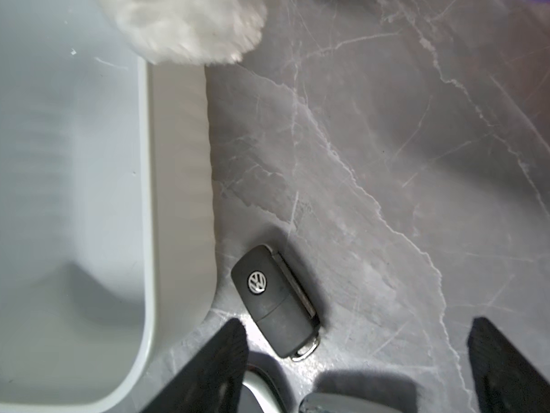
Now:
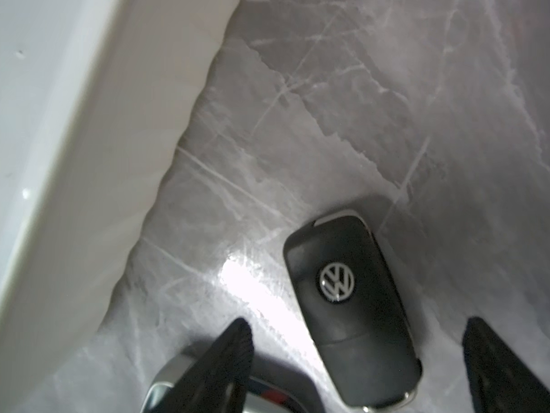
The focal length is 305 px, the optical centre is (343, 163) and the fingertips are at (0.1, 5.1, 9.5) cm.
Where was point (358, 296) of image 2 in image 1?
[268, 287]
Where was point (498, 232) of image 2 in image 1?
[346, 232]
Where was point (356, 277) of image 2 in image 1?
[266, 277]
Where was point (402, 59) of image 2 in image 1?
[275, 155]
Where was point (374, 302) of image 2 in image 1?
[278, 289]
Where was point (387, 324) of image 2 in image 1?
[287, 299]
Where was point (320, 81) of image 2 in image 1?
[239, 179]
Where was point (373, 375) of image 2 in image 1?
[287, 332]
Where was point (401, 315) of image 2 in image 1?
[296, 293]
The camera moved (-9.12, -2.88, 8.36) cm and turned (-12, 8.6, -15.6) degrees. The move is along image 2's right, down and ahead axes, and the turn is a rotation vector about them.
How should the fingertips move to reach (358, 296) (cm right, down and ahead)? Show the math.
Same point in image 1: (268, 287)
Lens distortion: small
With the camera's turn undone = (268, 287) rotated by (12, -8.6, 15.6) degrees = (200, 192)
Parallax in x = 200 - 358 = -158 px
Pixels from centre = 200 - 343 = -143 px
Depth = (focal length × move right - pixels from centre × move ahead) / parallax = (305 × (-9.12) - (-143) × 8.36) / (-158) = (-2781.6 - (-1195.48)) / (-158) = -1586.12 / (-158) = 10.0 cm
Right of the camera ≈ 0.5 cm
Down from the camera ≈ 4.1 cm
From the fingertips = (right, down, depth) - fingertips = (0.5, 4.1, 10.0) - (0.1, 5.1, 9.5) = (0.4, -1.0, 0.5) cm
Between the fingers? maybe
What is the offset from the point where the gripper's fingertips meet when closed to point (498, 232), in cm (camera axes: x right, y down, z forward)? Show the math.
Same point in image 1: (346, 232)
Lens distortion: small
With the camera's turn undone = (346, 232) rotated by (12, -8.6, 15.6) degrees = (291, 160)
Parallax in x = 291 - 498 = -207 px
Pixels from centre = 291 - 343 = -52 px
Depth = (focal length × move right - pixels from centre × move ahead) / parallax = (305 × (-9.12) - (-52) × 8.36) / (-207) = (-2781.6 - (-434.72)) / (-207) = -2346.88 / (-207) = 11.3 cm
Right of the camera ≈ 5.7 cm
Down from the camera ≈ 2.4 cm
From the fingertips = (right, down, depth) - fingertips = (5.7, 2.4, 11.3) - (0.1, 5.1, 9.5) = (5.6, -2.7, 1.8) cm
Between the fingers? no
